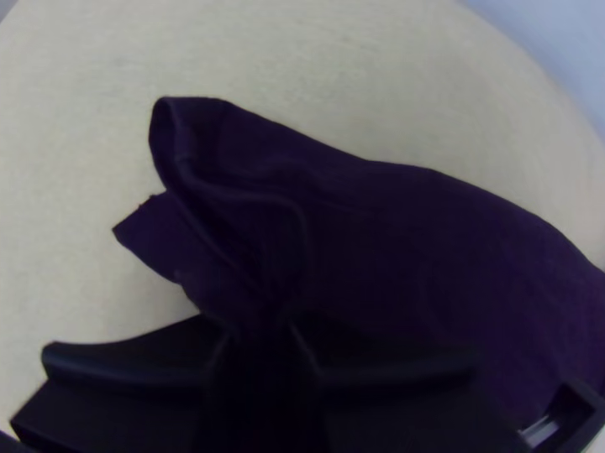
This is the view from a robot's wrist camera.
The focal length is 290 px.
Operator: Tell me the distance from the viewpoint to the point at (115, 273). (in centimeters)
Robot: Approximately 10.0 cm.
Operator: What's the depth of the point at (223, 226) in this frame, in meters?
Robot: 0.099 m.
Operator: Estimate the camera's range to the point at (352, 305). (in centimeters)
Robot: I'd estimate 10.5 cm.
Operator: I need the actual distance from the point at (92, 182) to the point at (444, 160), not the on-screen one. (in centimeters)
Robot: They're about 17.5 cm apart.
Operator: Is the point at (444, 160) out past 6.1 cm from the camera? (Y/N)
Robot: Y.
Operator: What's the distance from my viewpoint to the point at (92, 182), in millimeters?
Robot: It's about 102 mm away.
